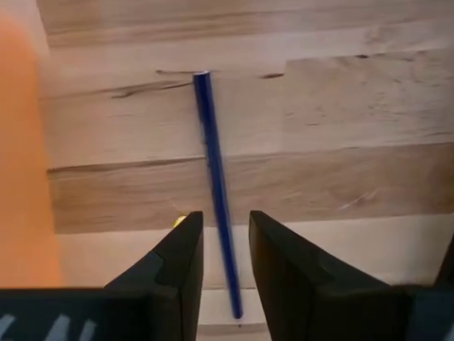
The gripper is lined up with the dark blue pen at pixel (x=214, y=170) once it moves 0.4 centimetres left and 0.0 centimetres up.
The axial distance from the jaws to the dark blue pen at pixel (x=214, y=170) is 5.3 centimetres.
